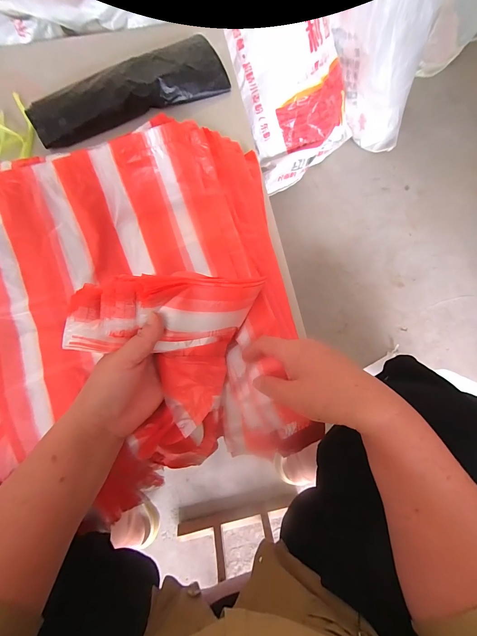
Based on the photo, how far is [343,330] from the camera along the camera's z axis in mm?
855

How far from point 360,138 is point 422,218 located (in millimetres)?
366

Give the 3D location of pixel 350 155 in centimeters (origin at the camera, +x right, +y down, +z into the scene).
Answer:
(40.9, -59.2, 99.3)

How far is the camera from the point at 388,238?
89.1 centimetres

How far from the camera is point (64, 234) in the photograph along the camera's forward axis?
0.347m

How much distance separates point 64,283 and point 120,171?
0.519 feet

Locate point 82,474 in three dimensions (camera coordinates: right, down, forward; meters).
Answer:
(-0.143, 0.143, 0.250)

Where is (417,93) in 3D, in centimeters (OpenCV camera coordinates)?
(71.9, -89.8, 109.4)

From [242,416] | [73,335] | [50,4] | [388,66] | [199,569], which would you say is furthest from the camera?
[388,66]

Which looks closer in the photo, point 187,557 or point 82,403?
point 82,403

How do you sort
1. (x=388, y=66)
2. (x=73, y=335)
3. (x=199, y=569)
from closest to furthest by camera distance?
(x=73, y=335) < (x=199, y=569) < (x=388, y=66)

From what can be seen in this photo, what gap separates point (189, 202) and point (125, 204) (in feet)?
0.276

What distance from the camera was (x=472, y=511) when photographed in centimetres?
21.5

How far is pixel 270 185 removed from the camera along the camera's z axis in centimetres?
85.5

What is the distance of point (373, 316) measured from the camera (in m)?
0.853

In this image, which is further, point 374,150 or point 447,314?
point 374,150

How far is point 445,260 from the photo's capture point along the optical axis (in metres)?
0.901

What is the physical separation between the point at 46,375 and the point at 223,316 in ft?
0.708

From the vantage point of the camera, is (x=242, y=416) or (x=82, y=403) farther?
(x=242, y=416)

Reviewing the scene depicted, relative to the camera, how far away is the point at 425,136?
1.056m

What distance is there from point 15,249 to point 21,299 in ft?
0.206

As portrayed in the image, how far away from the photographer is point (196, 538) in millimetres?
685

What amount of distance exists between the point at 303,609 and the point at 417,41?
126.5cm
